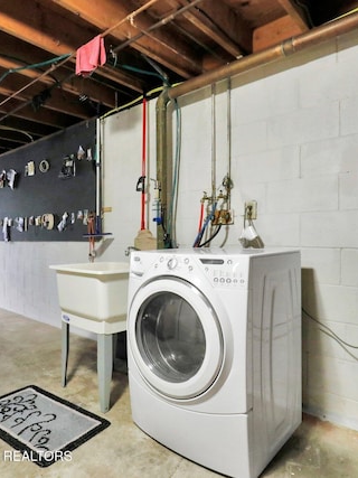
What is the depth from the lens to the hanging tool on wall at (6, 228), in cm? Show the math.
Edges: (6, 217), (6, 241)
True span parallel to the image plane ~ 33.5 cm
Span in pixels = 241 - 217 = 24 px
Focal length ~ 320 px
Distance = focal length * true span / span in pixels = 320 * 33.5 / 24 = 446.7 cm
